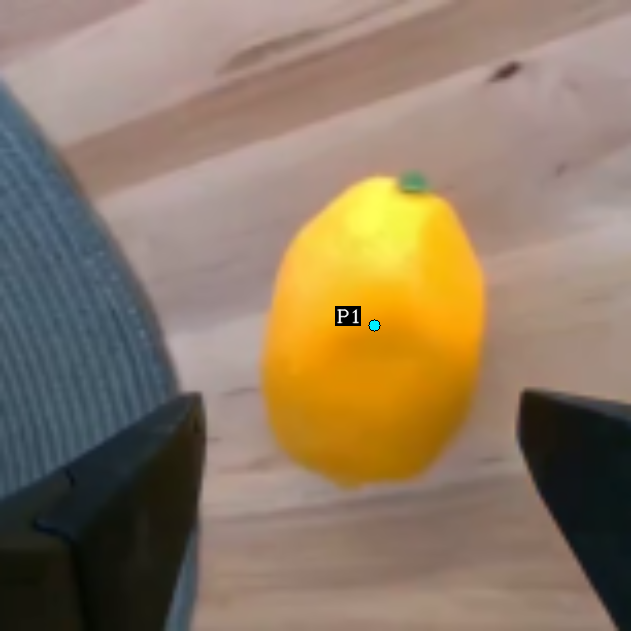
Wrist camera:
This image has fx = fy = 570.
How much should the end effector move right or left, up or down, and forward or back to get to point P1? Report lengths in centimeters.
right: 0.1 cm, up: 1.7 cm and forward: 0.3 cm
